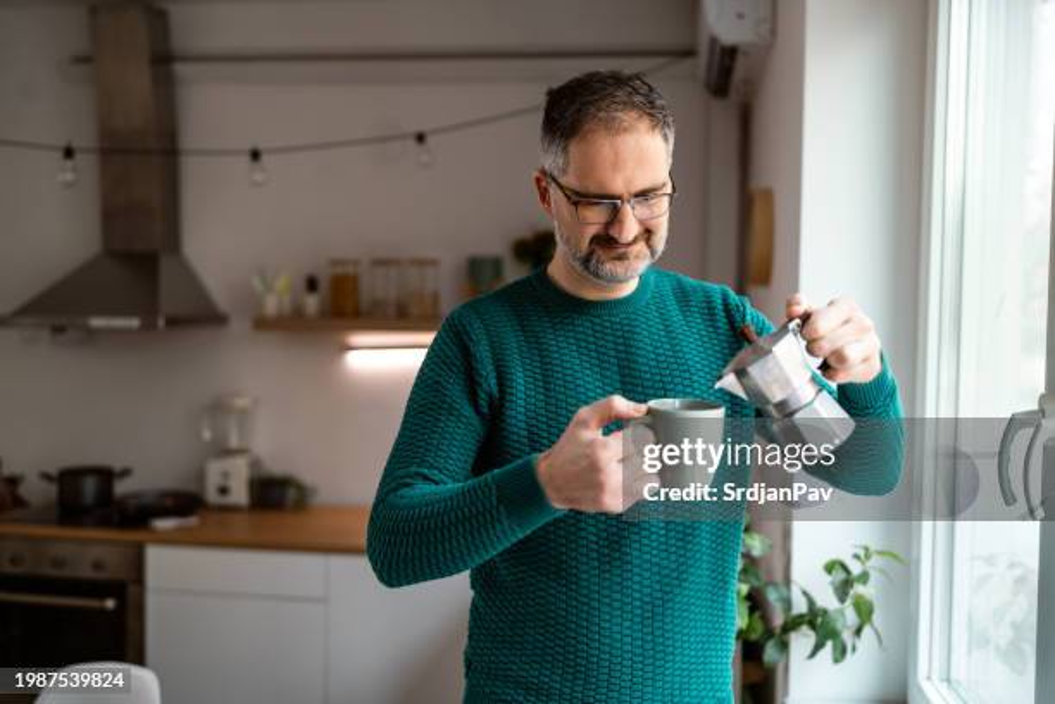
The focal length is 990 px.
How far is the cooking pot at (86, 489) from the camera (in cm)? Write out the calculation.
Endpoints: (50, 483), (131, 468)
Physical span ≈ 28.7 cm
Span in pixels = √((131 - 50)² + (483 - 468)²) = 82 px
Depth = focal length × physical span / span in pixels = 990 × 28.7 / 82 = 346.5 cm
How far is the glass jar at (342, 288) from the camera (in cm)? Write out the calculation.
Endpoints: (344, 258), (344, 318)
Physical span ≈ 21.1 cm
Span in pixels = 318 - 258 = 60 px
Depth = focal length × physical span / span in pixels = 990 × 21.1 / 60 = 348.1 cm
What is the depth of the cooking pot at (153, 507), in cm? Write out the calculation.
Endpoints: (114, 513), (202, 498)
Physical span ≈ 30.0 cm
Span in pixels = √((202 - 114)² + (513 - 498)²) = 89 px
Depth = focal length × physical span / span in pixels = 990 × 30.0 / 89 = 333.7 cm
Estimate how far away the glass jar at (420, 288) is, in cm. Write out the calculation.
Endpoints: (422, 258), (422, 320)
Physical span ≈ 22.4 cm
Span in pixels = 320 - 258 = 62 px
Depth = focal length × physical span / span in pixels = 990 × 22.4 / 62 = 357.7 cm
